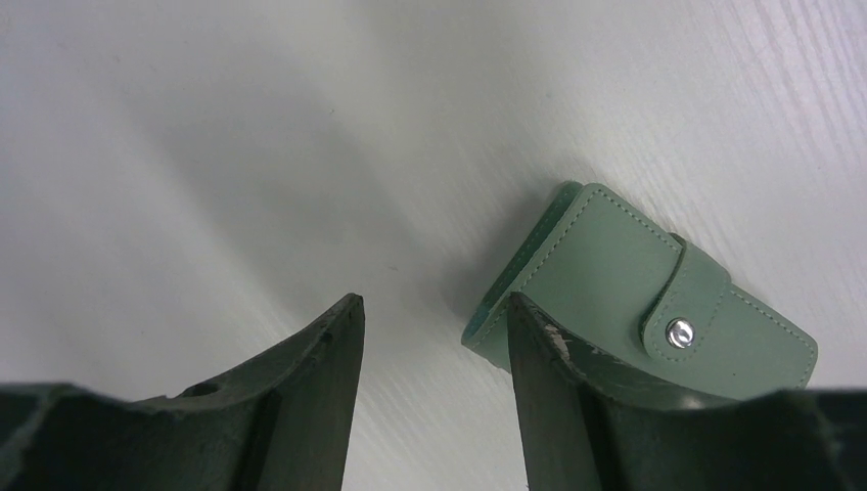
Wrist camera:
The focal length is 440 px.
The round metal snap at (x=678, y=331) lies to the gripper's right.
